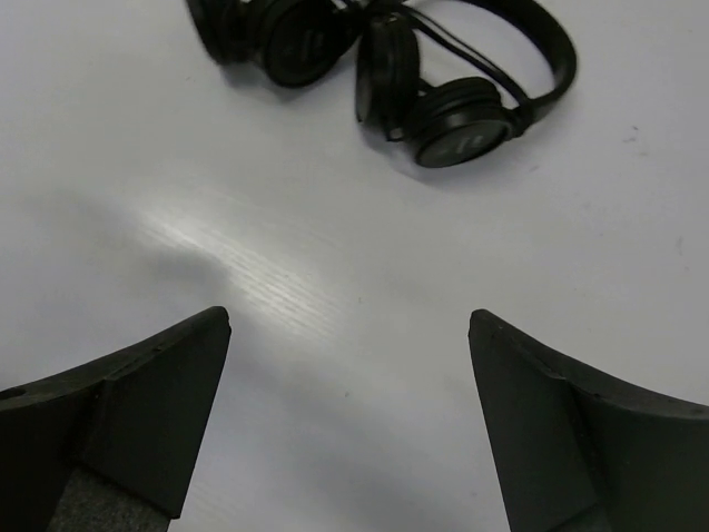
What's the camera's distance to the black headphones at pixel [277, 37]? Close to 276 mm.
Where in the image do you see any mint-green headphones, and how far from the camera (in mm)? I don't see the mint-green headphones anywhere in the frame.
Depth to the spot at [195, 492], please. Maybe 268 mm.
Depth of the spot at [587, 235] from the viewer? It's 306 mm away.
